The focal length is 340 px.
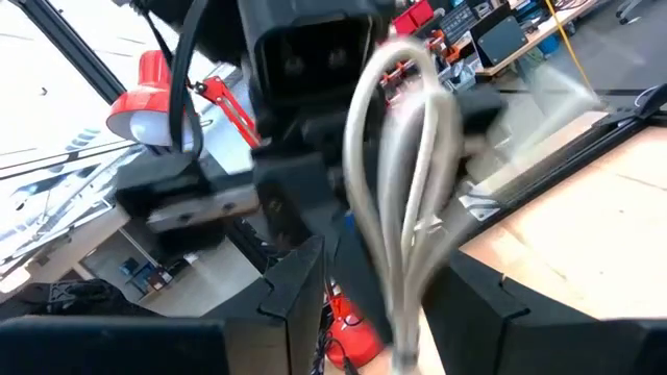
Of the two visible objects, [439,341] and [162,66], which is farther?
[162,66]

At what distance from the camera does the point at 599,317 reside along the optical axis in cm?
38.2

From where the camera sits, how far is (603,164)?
0.59 m

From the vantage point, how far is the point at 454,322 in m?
0.08

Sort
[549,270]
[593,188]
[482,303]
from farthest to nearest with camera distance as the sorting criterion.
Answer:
[593,188] → [549,270] → [482,303]

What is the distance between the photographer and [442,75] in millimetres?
2234

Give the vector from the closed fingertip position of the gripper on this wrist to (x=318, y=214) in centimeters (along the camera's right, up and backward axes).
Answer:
(-1.8, 0.9, -3.2)

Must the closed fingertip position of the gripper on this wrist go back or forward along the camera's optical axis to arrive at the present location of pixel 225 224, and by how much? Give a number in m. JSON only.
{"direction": "forward", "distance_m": 0.071}

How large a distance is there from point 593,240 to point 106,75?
823mm

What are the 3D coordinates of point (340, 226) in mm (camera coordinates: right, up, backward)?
(2, -15, -138)

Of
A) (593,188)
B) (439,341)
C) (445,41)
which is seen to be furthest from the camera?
(445,41)

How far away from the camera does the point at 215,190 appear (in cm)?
16.2

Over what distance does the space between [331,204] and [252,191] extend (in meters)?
0.04

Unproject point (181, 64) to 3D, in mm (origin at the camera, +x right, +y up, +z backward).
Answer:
(-72, 59, -156)

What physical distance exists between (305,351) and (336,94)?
12.3 centimetres

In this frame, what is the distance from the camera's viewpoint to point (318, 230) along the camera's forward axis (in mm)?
138

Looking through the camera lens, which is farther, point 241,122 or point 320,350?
point 320,350

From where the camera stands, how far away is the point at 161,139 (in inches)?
19.88

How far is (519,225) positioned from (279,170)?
58.9 centimetres

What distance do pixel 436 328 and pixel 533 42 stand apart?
2537 millimetres

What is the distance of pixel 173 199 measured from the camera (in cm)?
15.6

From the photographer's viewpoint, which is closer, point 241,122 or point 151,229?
point 151,229

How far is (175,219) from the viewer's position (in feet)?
0.51

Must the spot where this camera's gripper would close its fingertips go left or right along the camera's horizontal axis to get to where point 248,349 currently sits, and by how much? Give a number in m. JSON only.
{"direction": "left", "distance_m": 0.021}

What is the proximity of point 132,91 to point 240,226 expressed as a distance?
0.31m

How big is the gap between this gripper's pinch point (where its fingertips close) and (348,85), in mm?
88

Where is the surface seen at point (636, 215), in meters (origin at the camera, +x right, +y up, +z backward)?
(0.419, -0.034, -0.464)
